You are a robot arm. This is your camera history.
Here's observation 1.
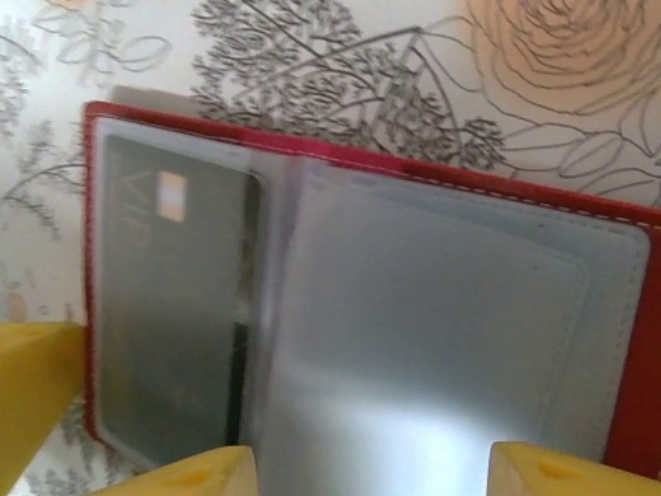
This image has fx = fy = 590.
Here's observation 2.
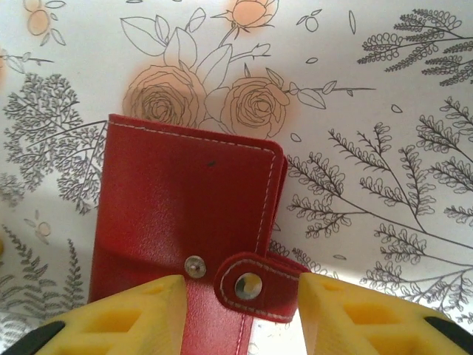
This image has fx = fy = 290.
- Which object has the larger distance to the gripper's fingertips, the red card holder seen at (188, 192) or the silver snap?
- the red card holder
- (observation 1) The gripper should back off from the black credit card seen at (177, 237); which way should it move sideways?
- right
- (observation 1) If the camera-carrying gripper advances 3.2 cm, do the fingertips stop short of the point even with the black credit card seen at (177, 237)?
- yes
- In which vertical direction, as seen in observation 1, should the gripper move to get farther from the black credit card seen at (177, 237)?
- down
